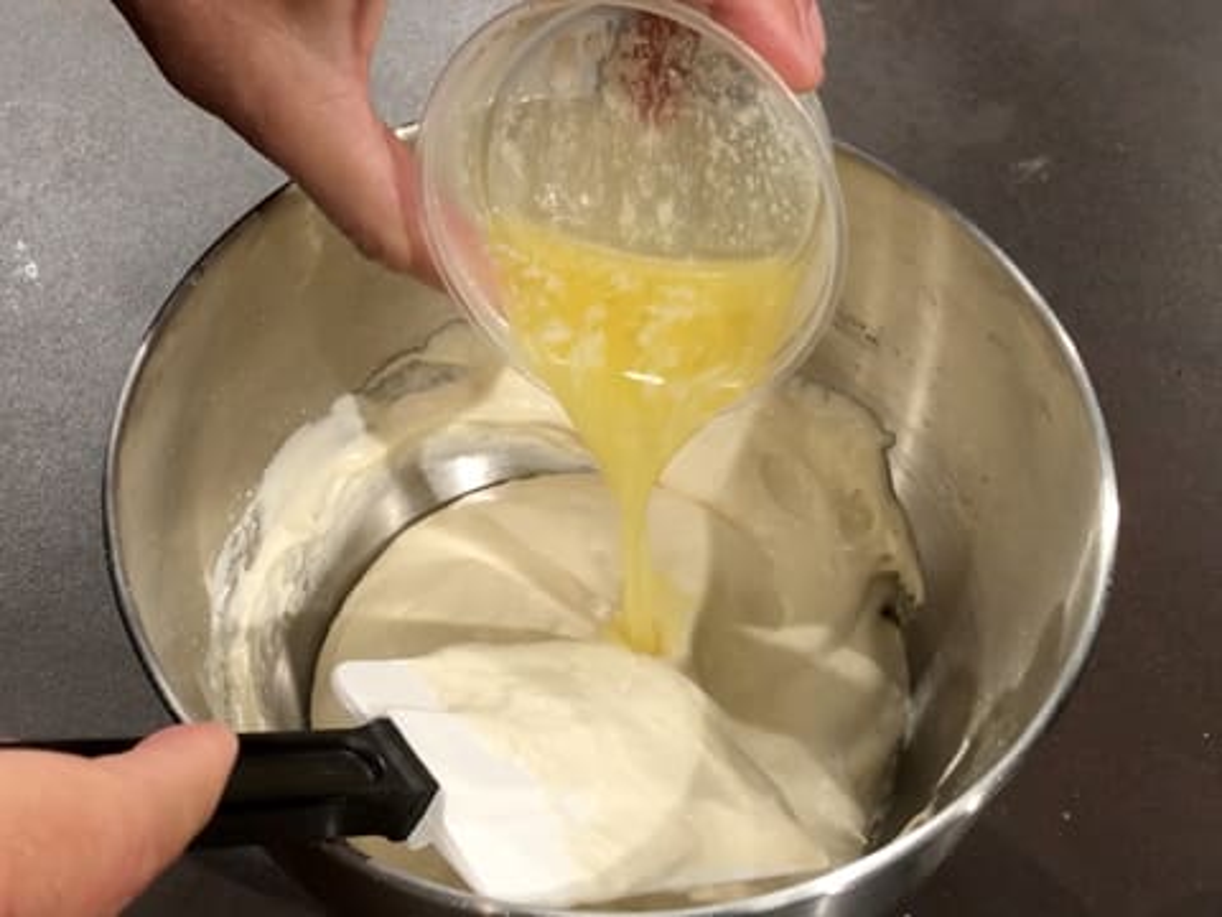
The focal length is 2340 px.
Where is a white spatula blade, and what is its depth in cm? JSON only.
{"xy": [469, 793], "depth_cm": 44.4}
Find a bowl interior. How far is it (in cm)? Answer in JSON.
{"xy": [879, 350], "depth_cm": 54.0}
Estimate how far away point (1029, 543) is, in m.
0.491
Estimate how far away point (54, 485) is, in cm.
55.8
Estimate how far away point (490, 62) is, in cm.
48.0
